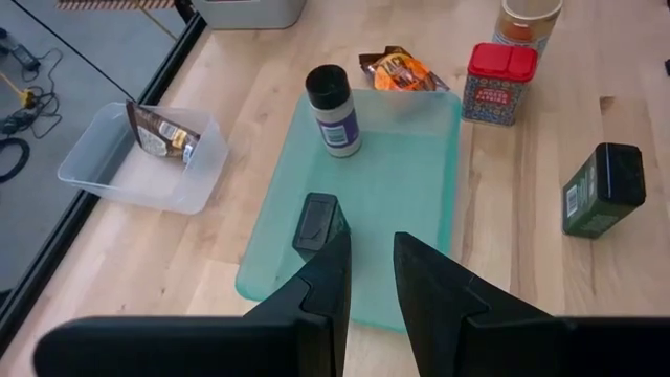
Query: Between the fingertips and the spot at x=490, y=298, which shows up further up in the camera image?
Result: the fingertips
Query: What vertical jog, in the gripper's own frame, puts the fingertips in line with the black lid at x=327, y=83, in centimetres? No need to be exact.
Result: up by 4 cm
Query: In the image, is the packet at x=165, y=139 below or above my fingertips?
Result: above
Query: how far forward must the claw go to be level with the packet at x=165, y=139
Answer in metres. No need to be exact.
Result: 0.35 m
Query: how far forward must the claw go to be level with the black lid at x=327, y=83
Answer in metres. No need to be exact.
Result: 0.26 m
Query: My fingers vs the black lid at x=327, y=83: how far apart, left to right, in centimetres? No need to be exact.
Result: left by 2 cm
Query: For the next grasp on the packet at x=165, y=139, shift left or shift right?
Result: left
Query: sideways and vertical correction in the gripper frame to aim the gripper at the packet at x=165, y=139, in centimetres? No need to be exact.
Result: left by 24 cm, then down by 3 cm
